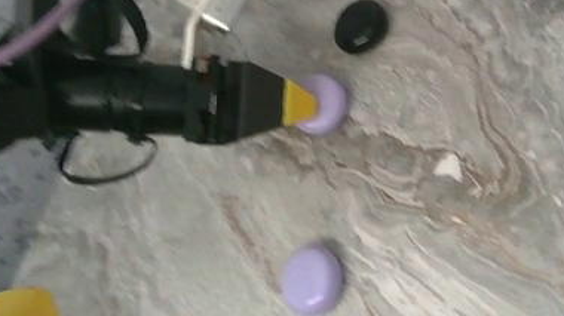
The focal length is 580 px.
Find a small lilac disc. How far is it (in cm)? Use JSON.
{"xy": [313, 269], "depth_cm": 41.5}
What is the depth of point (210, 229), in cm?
52.3
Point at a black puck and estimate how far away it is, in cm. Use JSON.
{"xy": [362, 20], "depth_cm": 47.8}
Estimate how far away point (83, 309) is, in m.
0.593
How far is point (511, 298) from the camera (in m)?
0.341
